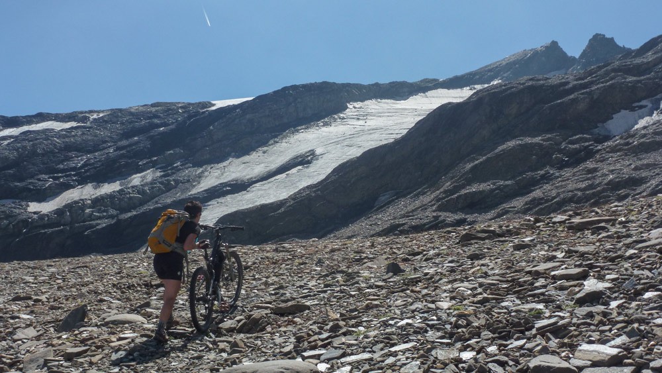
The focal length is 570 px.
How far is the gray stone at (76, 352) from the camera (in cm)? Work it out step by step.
Endpoints: (63, 357), (89, 347)
Real size ≈ 33.8 cm
Size in the image = √((89 - 63)² + (357 - 347)²) = 28 px
Distance from the camera = focal length × real size / size in the image = 570 × 33.8 / 28 = 688.1 cm
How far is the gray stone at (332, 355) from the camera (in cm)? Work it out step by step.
Endpoints: (320, 357), (345, 351)
Real size ≈ 27.5 cm
Size in the image = √((345 - 320)² + (357 - 351)²) = 26 px
Distance from the camera = focal length × real size / size in the image = 570 × 27.5 / 26 = 602.9 cm
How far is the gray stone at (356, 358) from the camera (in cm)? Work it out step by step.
Endpoints: (339, 360), (372, 355)
Real size ≈ 34.0 cm
Size in the image = √((372 - 339)² + (360 - 355)²) = 33 px
Distance from the camera = focal length × real size / size in the image = 570 × 34.0 / 33 = 587.3 cm
